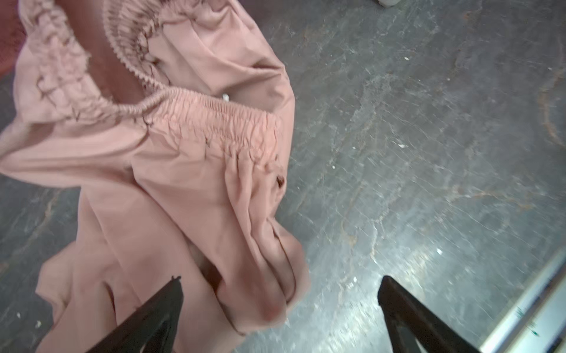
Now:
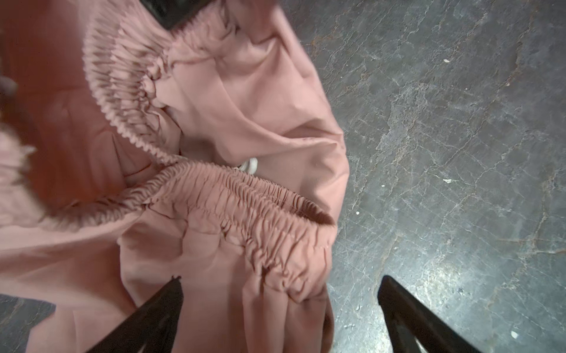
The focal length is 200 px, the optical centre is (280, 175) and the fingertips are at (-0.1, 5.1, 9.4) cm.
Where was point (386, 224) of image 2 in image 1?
[355, 175]
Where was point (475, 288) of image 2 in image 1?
[416, 220]
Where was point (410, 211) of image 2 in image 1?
[372, 166]
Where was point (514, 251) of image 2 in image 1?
[443, 196]
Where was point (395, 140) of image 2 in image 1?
[364, 114]
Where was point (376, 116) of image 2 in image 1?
[351, 96]
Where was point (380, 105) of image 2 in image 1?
[355, 88]
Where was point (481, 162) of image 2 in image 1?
[426, 133]
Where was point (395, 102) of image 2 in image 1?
[366, 86]
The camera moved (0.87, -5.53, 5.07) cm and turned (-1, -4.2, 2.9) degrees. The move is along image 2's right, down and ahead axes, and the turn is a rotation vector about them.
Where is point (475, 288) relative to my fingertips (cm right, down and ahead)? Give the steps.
In image 1: (416, 220)
Lens distortion: small
Without the rotation = (416, 220) rotated by (1, 4.2, -2.9) degrees = (440, 211)
Parallax in y = 211 - 288 = -77 px
Pixels from centre = 211 - 175 = 36 px
Depth = (focal length * move down - pixels from centre * move ahead) / parallax = (200 * (-5.53) - 36 * 5.07) / (-77) = (-1106 - 182.52) / (-77) = -1288.52 / (-77) = 16.7 cm
Right of the camera ≈ 16.4 cm
Down from the camera ≈ 8.9 cm
From the fingertips = (right, down, depth) - fingertips = (16.4, 8.9, 16.7) - (-0.1, 5.1, 9.4) = (16.5, 3.8, 7.3) cm
Between the fingers? no
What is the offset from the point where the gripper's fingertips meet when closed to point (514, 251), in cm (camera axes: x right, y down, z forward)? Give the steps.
In image 1: (443, 196)
Lens distortion: small
Without the rotation = (443, 196) rotated by (1, 4.2, -2.9) degrees = (470, 185)
Parallax in y = 185 - 251 = -66 px
Pixels from centre = 185 - 175 = 10 px
Depth = (focal length * move down - pixels from centre * move ahead) / parallax = (200 * (-5.53) - 10 * 5.07) / (-66) = (-1106 - 50.7) / (-66) = -1156.7 / (-66) = 17.5 cm
Right of the camera ≈ 20.6 cm
Down from the camera ≈ 6.4 cm
From the fingertips = (right, down, depth) - fingertips = (20.6, 6.4, 17.5) - (-0.1, 5.1, 9.4) = (20.7, 1.3, 8.1) cm
Between the fingers? no
